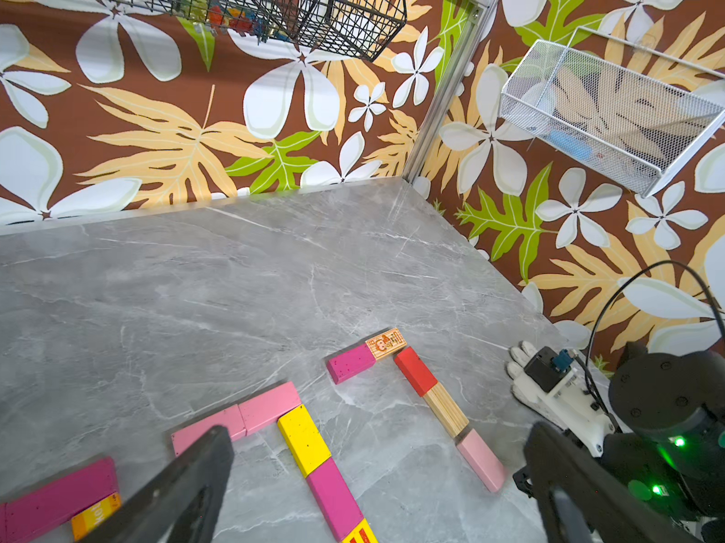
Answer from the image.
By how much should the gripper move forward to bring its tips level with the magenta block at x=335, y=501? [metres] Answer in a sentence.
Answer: Along the gripper's pointing direction, the magenta block at x=335, y=501 lies ahead of the fingertips by 0.108 metres.
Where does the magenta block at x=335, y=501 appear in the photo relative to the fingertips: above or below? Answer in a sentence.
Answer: In the photo, the magenta block at x=335, y=501 is below the fingertips.
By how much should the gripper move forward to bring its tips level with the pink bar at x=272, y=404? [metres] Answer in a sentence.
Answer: Along the gripper's pointing direction, the pink bar at x=272, y=404 lies ahead of the fingertips by 0.173 metres.
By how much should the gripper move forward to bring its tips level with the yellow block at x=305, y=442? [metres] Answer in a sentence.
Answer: Along the gripper's pointing direction, the yellow block at x=305, y=442 lies ahead of the fingertips by 0.148 metres.
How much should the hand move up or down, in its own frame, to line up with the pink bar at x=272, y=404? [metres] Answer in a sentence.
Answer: The up/down offset of the pink bar at x=272, y=404 from the tool axis, in the tool frame, is 0.185 metres down.
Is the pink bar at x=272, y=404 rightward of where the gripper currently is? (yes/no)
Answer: No
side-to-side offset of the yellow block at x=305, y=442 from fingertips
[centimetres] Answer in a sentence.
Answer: To line the gripper up with the yellow block at x=305, y=442, it needs to move 7.6 centimetres to the left.
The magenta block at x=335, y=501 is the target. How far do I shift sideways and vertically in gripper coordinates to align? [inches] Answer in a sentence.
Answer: To line the gripper up with the magenta block at x=335, y=501 in its own frame, it should move 1.6 inches to the left and 9.2 inches down.
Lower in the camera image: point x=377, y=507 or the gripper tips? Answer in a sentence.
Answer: Point x=377, y=507 is lower in the camera image.
